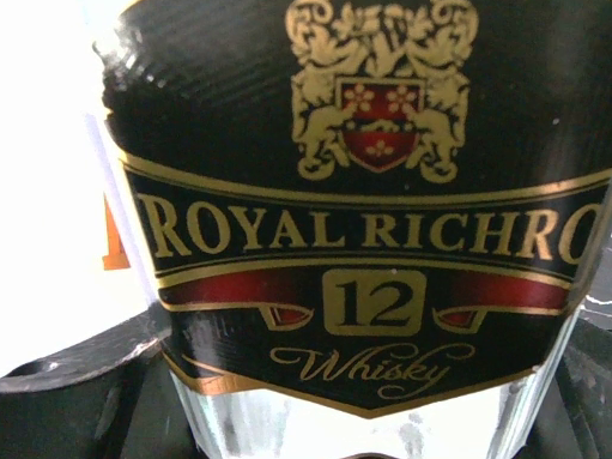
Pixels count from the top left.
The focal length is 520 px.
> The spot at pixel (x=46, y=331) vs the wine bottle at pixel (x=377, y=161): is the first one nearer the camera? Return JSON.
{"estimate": false}
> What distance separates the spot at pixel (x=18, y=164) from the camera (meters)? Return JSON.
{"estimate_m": 0.568}
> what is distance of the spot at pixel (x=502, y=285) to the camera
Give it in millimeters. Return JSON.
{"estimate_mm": 60}
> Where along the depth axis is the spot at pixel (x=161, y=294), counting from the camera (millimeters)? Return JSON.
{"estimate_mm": 65}
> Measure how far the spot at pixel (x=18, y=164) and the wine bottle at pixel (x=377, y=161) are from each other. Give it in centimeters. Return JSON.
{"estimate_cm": 59.9}
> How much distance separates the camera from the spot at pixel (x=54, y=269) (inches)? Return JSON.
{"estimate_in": 22.7}
